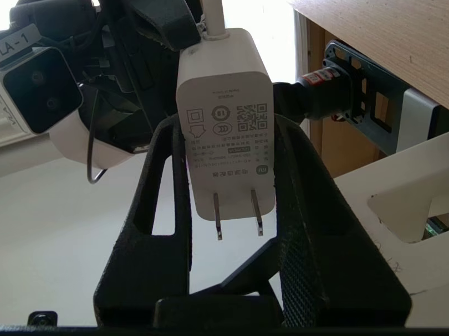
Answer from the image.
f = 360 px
distance camera to the adapter located at <225, 90>: 4 in
the adapter located at <225, 90> length estimate: 3 in
the adapter located at <225, 90> real width: 1 in
